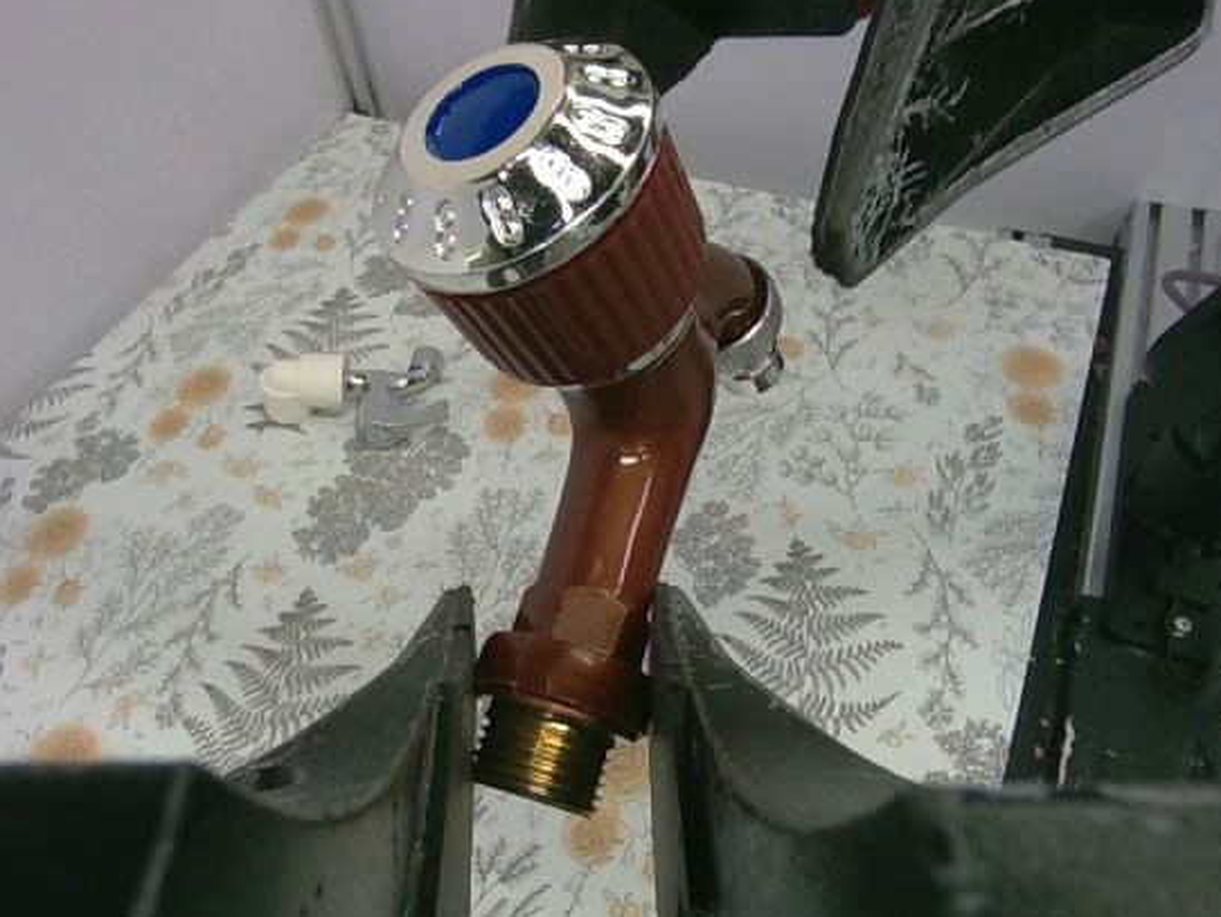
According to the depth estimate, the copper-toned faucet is 10 centimetres from the camera.
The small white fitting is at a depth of 60 centimetres.
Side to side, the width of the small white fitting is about 6 centimetres.
